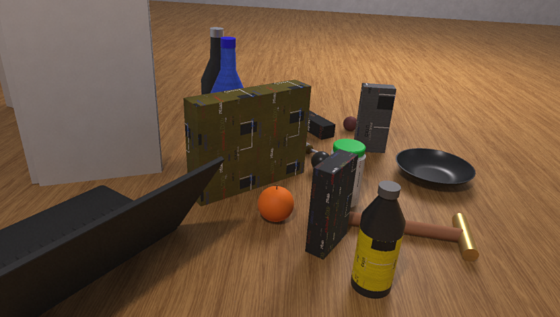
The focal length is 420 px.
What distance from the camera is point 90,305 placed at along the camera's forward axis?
0.590m

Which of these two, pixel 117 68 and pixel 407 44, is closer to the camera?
pixel 117 68

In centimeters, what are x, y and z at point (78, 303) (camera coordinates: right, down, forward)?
(-28.5, 20.5, 59.3)

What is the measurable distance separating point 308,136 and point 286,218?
431mm

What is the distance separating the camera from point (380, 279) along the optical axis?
613 mm

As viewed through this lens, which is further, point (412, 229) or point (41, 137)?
point (41, 137)

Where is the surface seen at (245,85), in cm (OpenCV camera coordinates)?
(-13.0, -27.3, 156.8)

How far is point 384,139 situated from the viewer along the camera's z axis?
1.076 metres

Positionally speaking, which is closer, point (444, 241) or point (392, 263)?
point (392, 263)

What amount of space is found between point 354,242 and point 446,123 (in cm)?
73.3

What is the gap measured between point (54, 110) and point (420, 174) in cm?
80.2

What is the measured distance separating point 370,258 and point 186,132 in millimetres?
413

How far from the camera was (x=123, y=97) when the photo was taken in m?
0.842

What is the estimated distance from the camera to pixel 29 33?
29.09 inches

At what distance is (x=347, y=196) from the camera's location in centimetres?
70.9

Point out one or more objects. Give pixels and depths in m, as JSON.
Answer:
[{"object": "bottle", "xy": [378, 243], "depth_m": 0.585}, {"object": "box", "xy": [330, 202], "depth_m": 0.652}, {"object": "bowl", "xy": [434, 167], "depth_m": 1.028}]

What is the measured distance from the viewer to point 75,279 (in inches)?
22.20

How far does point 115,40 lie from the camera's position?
791mm
